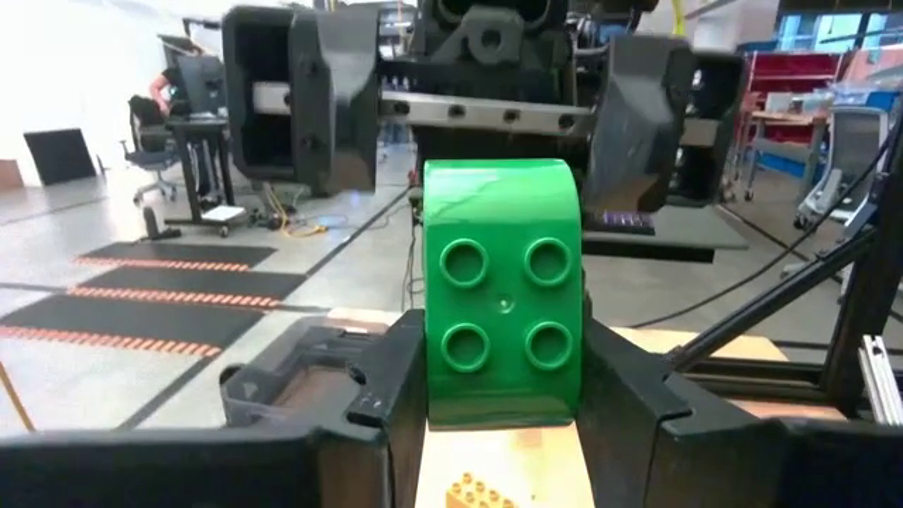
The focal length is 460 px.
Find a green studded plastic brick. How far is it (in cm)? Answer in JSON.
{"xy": [502, 284], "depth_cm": 9.1}
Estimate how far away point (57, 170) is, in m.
5.10
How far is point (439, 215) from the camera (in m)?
0.09
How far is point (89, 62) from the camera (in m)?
4.89
